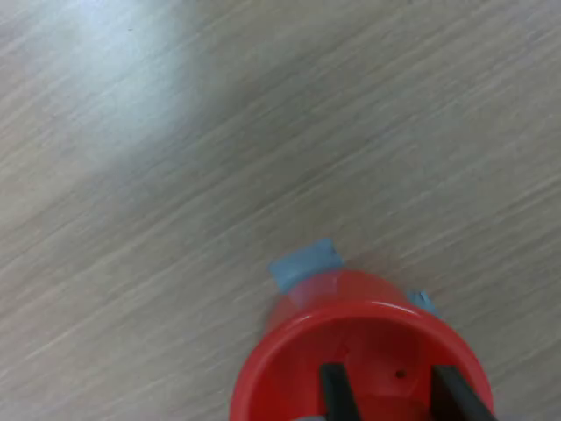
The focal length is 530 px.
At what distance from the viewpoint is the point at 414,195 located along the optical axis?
0.840 ft

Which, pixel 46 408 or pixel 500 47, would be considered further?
pixel 46 408

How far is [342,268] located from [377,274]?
0.057 ft

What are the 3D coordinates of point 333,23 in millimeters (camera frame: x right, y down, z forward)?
(24, -86, 245)

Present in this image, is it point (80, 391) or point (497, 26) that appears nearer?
point (497, 26)

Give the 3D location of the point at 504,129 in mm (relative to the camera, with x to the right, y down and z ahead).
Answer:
(104, -38, 250)

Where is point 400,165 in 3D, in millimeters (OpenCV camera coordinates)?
(57, -22, 254)

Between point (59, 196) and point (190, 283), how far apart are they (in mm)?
76

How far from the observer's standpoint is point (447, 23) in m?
0.243

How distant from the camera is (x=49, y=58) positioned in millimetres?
250

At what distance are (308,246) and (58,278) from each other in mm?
124

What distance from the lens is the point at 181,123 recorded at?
9.96 inches

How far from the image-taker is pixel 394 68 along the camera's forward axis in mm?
247

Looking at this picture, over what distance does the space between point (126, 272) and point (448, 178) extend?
16.2 cm

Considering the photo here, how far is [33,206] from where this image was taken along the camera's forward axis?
261 mm

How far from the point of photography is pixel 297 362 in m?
0.266

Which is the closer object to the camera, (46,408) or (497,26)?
(497,26)

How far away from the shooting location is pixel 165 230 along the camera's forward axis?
26.1 cm

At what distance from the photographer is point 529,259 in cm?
26.0

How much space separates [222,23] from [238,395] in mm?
161

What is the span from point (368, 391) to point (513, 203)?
0.375 feet
